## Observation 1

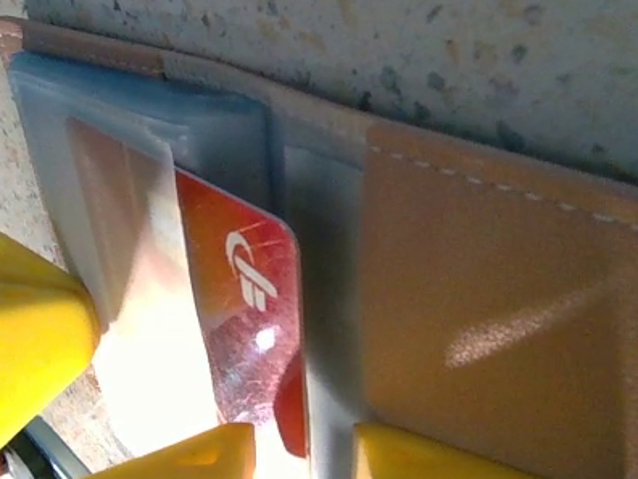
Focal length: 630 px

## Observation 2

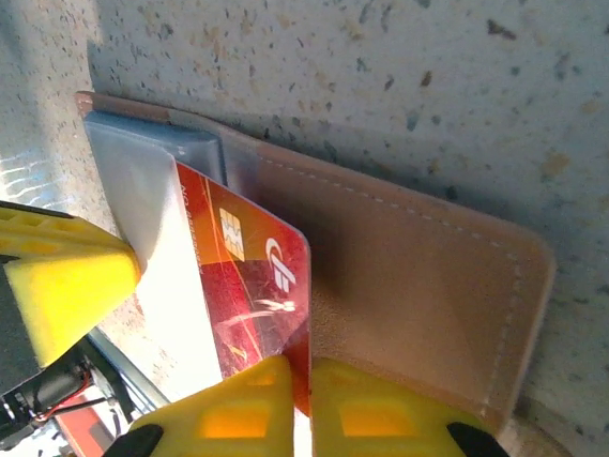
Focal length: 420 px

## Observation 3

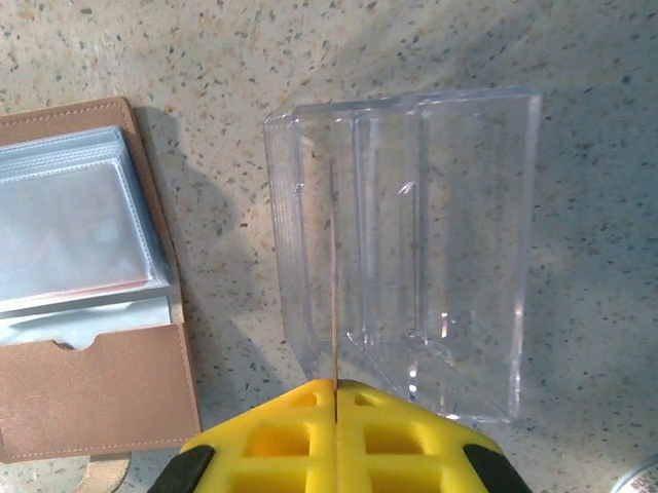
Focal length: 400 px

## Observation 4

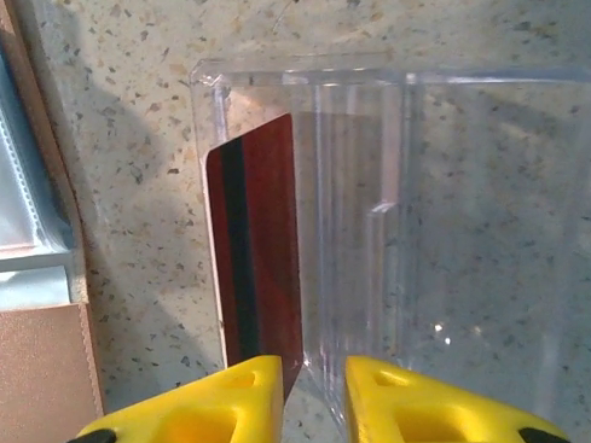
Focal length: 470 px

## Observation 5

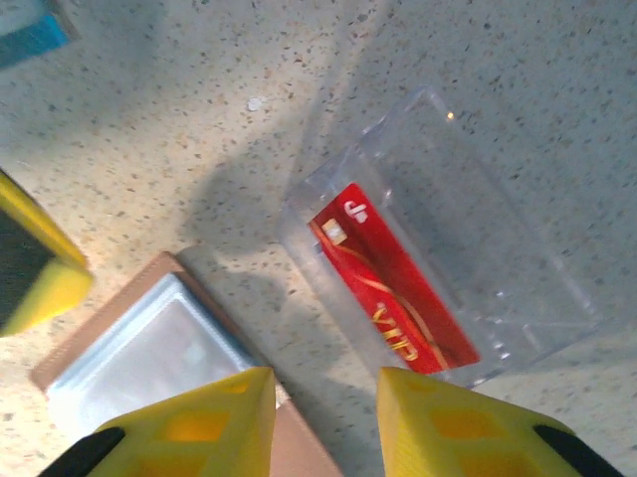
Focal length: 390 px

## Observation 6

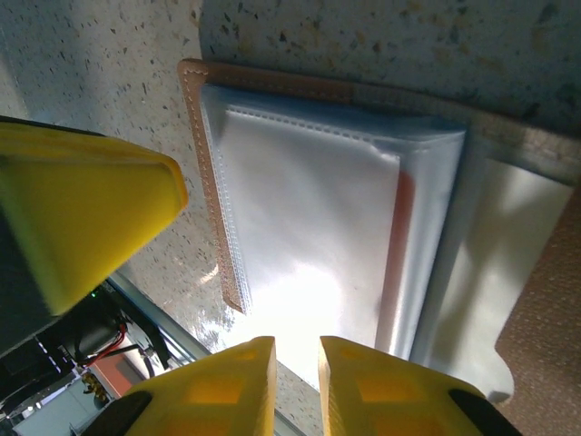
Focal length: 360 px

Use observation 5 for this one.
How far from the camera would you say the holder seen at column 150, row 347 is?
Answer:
Approximately 0.195 m
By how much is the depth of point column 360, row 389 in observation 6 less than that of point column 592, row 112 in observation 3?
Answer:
0.091 m
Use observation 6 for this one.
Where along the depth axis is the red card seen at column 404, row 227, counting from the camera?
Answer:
Approximately 0.068 m
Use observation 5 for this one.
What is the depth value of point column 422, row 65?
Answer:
Approximately 0.197 m
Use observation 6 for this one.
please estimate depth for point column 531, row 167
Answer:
Approximately 0.061 m
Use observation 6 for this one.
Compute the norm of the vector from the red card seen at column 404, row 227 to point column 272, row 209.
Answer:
Approximately 0.036 m
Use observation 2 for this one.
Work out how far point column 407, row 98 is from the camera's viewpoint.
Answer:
Approximately 0.067 m
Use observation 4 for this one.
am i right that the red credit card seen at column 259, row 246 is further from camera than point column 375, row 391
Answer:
Yep
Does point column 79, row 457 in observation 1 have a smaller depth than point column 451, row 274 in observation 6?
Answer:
Nope
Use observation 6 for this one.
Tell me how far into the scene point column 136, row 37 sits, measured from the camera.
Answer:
Approximately 0.121 m
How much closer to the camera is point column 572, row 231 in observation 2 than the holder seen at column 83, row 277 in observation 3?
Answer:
0.115 m
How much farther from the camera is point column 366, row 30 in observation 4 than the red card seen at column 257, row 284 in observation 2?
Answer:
0.035 m
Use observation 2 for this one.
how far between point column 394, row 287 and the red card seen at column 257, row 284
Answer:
Approximately 0.031 m
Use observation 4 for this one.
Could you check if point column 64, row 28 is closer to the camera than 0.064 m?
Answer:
Nope
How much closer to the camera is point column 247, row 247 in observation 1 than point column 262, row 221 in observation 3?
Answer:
0.100 m
